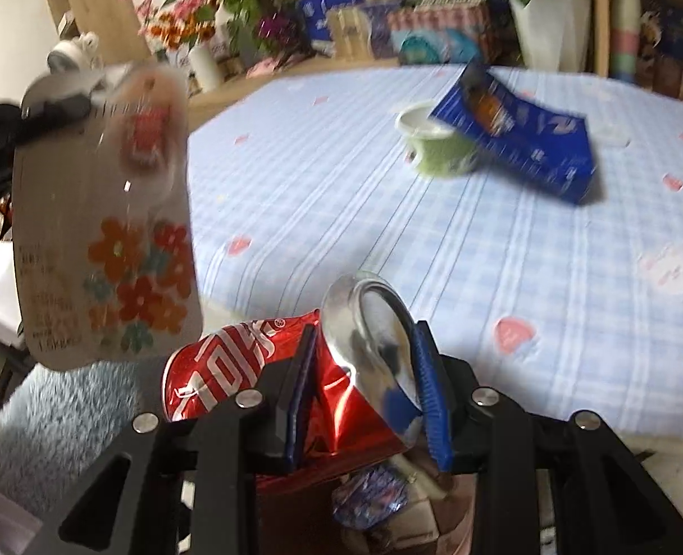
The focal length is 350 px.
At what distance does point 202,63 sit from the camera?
3.485 ft

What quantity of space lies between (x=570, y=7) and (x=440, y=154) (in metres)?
0.47

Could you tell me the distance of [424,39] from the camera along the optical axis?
0.56 metres

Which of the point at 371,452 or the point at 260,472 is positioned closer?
the point at 260,472

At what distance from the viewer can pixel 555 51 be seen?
17.57 inches

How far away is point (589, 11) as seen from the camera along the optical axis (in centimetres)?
36.2

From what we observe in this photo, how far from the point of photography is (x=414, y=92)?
0.49m

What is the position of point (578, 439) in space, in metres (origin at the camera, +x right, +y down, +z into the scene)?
(0.051, 0.037, 0.057)

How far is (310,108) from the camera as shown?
550 mm

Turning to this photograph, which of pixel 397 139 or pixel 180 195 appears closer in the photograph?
pixel 180 195

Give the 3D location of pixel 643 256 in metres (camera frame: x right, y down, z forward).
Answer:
(0.234, -0.010, 0.193)

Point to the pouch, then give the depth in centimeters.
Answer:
(107, 231), 14.1 centimeters

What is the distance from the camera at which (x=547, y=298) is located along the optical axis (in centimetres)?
20.3

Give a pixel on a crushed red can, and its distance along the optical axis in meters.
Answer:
(238, 359), 0.128 meters

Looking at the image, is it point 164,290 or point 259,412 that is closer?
point 259,412

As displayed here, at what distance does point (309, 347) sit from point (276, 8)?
1.26m

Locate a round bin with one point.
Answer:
(365, 551)

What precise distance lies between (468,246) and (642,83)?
0.63 m

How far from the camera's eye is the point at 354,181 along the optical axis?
1.151 ft

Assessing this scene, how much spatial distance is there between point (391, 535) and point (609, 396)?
0.44 meters
